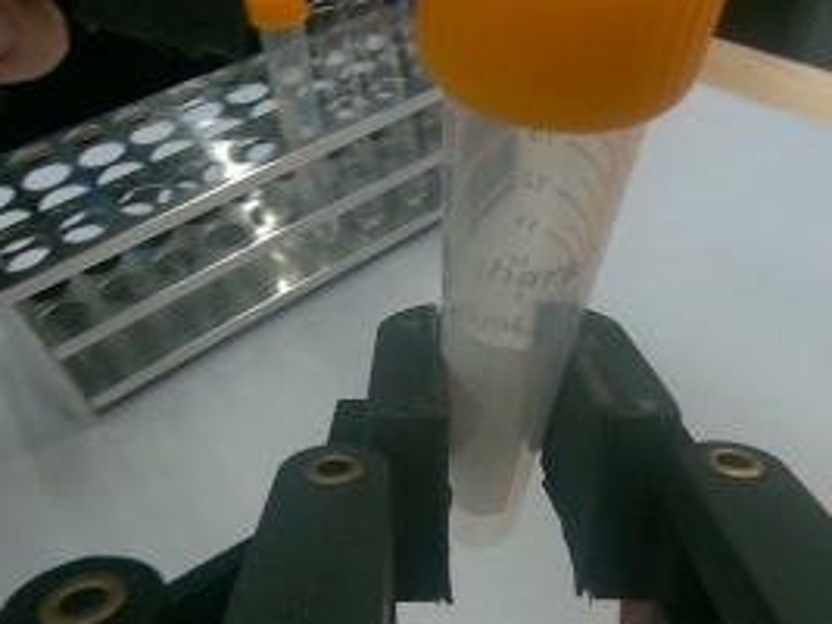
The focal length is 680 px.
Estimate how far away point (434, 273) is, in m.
0.324
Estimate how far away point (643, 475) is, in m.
0.079
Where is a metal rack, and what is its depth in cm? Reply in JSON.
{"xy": [163, 223], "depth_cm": 25.3}
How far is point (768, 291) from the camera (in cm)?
29.3
